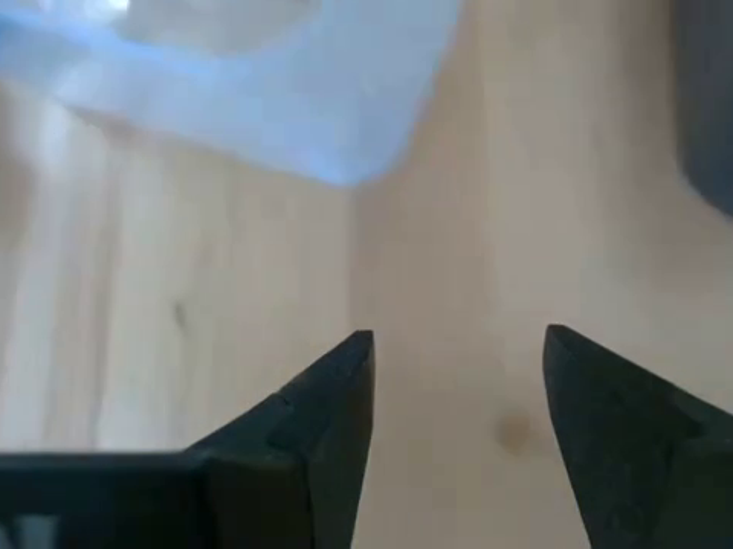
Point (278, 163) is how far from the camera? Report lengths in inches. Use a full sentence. From the lens, point (278, 163) is about 7.2in away.
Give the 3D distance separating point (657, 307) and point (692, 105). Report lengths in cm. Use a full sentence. From point (657, 307) to point (692, 105) it is 6.4cm.
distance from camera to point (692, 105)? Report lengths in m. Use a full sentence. The distance between the lens and point (692, 105) is 0.143m.
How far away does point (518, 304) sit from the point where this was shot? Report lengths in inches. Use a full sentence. The distance from the camera to point (518, 304) is 5.7in.
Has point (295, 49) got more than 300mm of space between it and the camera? No
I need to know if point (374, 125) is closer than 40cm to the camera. Yes
